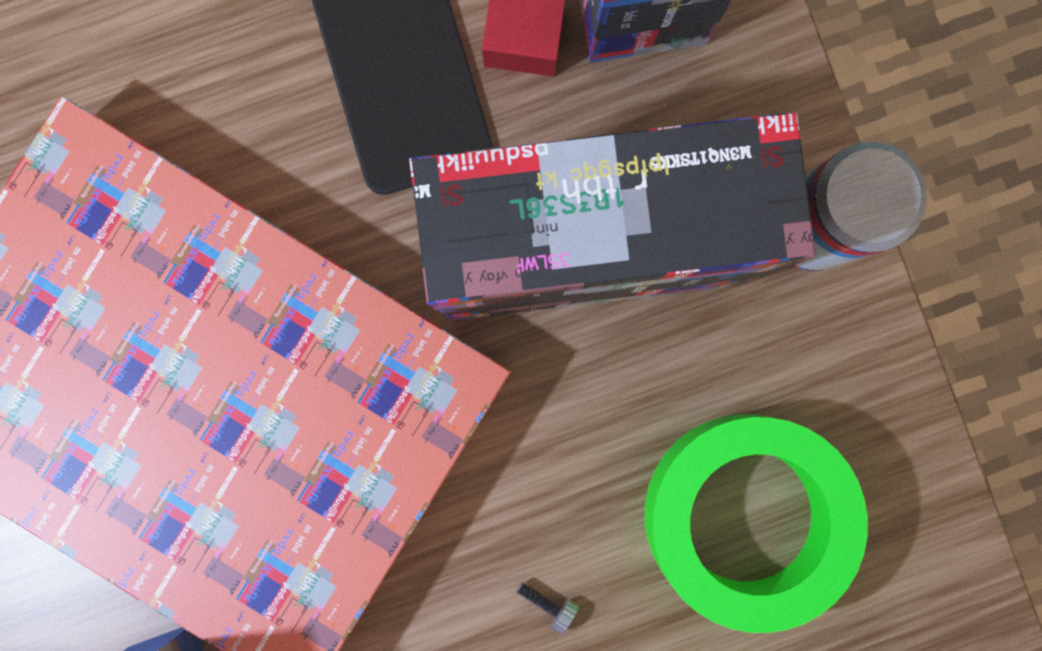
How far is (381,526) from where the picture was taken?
70.5 cm

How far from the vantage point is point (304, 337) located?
70.8cm

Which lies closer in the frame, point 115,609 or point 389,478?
point 389,478

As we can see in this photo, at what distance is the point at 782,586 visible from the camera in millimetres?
726

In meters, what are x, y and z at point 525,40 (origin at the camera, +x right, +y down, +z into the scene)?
(0.002, -0.157, 0.729)

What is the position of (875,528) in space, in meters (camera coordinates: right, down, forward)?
(0.203, 0.117, 0.761)

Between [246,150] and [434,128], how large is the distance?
0.362 feet

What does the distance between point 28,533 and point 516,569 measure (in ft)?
0.921

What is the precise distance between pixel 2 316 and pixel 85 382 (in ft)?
0.186

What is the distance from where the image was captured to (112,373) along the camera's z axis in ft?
2.322

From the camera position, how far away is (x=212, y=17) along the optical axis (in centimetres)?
77.0

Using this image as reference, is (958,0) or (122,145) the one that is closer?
(122,145)

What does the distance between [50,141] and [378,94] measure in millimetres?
181

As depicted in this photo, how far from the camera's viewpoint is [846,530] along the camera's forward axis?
713 millimetres

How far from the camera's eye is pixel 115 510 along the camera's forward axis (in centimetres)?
70.5

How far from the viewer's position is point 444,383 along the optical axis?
0.708 meters

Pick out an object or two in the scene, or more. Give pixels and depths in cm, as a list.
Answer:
- box [611,216]: 56.7 cm

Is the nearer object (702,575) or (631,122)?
(702,575)
